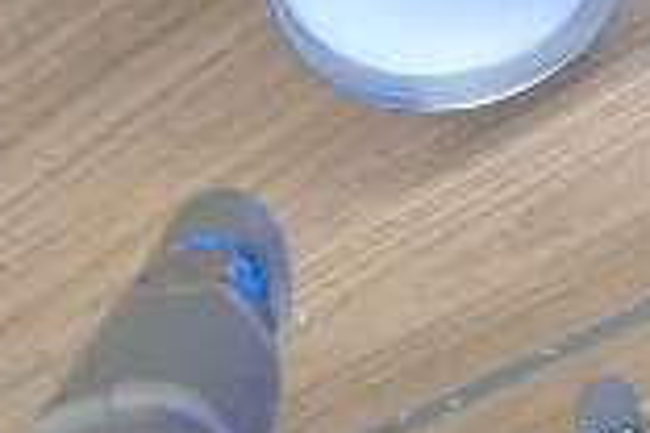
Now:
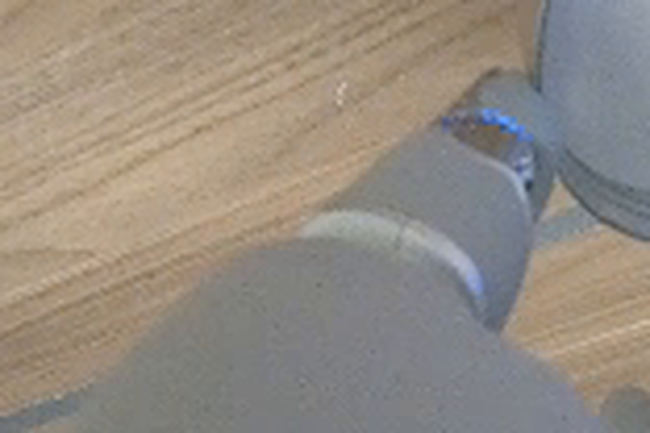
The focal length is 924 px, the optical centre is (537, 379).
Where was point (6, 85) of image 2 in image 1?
[11, 364]
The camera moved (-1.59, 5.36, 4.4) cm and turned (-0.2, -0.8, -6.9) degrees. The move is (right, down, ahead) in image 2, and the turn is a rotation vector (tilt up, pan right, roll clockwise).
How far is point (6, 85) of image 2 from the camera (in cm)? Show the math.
Match in image 1: (11, 364)
Lens distortion: small, but non-square pixels can throw off triangulation
Depth by eye: about 27.7 cm
